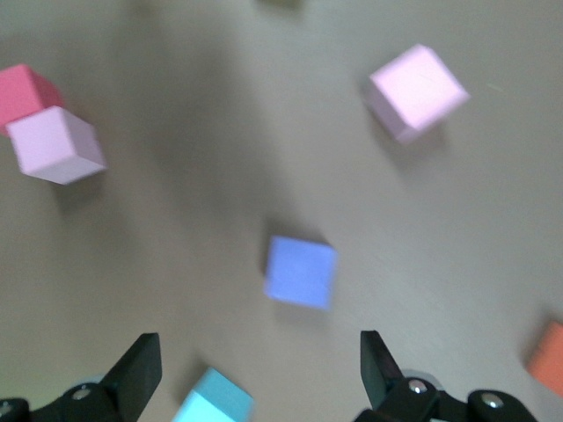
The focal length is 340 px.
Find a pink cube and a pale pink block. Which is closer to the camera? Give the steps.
Pink cube: at (413, 92), depth ≈ 32.5 cm
Pale pink block: at (57, 149), depth ≈ 36.9 cm
Compare the depths: 32.5 < 36.9
Closer: pink cube
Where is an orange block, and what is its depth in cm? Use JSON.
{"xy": [546, 362], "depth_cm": 34.6}
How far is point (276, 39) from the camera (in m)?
0.409
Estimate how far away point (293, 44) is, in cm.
40.6
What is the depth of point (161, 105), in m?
0.422
